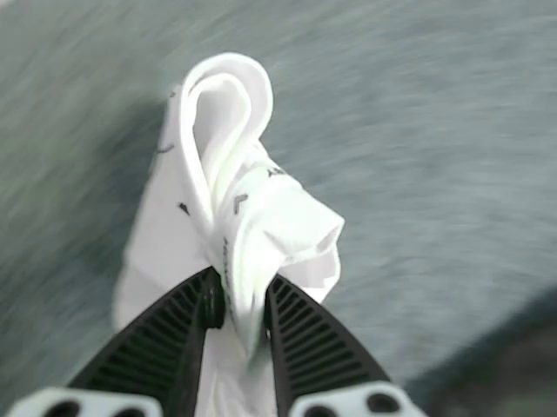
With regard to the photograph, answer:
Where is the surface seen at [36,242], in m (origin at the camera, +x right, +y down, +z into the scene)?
(-0.159, 0.025, 0.268)

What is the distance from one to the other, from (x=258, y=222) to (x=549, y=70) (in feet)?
0.866

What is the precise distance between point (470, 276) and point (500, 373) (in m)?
0.062

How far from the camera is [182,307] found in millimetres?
107

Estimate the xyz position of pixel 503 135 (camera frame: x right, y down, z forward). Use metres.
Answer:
(0.158, -0.047, 0.271)

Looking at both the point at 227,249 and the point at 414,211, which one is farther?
the point at 414,211

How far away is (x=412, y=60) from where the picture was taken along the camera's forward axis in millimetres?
274

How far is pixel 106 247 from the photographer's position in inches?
10.49

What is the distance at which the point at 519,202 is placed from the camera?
267mm

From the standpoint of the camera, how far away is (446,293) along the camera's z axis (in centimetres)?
26.2

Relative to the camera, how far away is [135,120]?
0.905 ft

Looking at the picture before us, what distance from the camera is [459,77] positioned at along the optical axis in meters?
0.274

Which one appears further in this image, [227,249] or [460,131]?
[460,131]

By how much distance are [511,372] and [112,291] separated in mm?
262

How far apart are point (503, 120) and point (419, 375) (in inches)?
7.09

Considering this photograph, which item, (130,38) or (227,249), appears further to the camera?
(130,38)

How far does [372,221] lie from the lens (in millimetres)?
265
